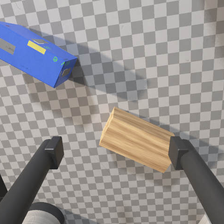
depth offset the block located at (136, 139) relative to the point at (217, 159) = -1.7 in
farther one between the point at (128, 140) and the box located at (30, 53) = the point at (128, 140)
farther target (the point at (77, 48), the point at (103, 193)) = the point at (103, 193)
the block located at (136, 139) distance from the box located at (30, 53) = 5.3 in
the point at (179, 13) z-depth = 7.0 in
